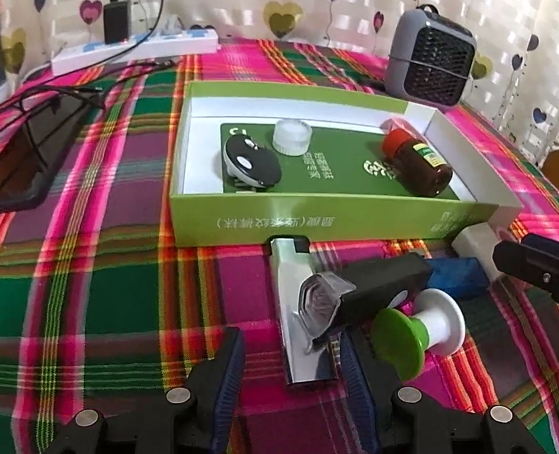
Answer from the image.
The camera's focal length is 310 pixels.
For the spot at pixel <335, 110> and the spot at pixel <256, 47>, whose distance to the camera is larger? The spot at pixel <256, 47>, by depth.
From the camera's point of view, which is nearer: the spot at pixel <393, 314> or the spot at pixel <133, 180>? Closer: the spot at pixel <393, 314>
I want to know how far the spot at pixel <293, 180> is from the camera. Maybe 0.205 m.
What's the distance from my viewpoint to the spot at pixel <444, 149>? Around 0.271 m.
